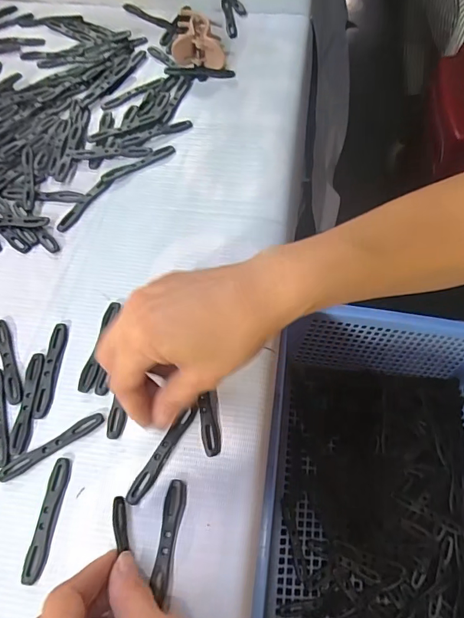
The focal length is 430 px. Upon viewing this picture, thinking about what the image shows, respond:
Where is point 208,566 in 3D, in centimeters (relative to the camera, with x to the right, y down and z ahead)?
(-1.2, 14.8, 24.0)

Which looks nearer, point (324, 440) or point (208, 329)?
point (208, 329)

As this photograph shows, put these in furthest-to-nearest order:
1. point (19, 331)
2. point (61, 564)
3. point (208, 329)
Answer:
point (19, 331) → point (61, 564) → point (208, 329)

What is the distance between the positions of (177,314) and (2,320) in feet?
0.589

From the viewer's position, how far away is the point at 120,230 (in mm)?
368

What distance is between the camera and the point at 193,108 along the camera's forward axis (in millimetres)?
426

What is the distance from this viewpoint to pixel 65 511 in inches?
10.57

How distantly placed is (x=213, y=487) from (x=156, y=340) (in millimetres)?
104

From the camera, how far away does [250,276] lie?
0.759ft

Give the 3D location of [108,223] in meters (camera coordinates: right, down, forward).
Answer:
(-0.098, -0.069, 0.370)

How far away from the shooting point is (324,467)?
1.316 feet

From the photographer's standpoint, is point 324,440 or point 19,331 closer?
point 19,331

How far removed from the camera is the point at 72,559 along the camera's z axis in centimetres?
25.3

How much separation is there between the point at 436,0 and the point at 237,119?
3.588ft

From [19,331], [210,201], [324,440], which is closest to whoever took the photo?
[19,331]

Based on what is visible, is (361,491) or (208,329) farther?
(361,491)

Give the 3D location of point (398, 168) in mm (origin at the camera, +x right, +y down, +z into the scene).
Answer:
(521, -429, 1280)

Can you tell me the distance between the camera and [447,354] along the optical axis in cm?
39.9

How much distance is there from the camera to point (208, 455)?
0.881 feet

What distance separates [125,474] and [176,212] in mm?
210

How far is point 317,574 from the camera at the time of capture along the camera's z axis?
1.179 feet

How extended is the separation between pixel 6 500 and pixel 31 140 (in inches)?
12.15

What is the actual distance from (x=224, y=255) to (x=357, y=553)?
0.287 metres
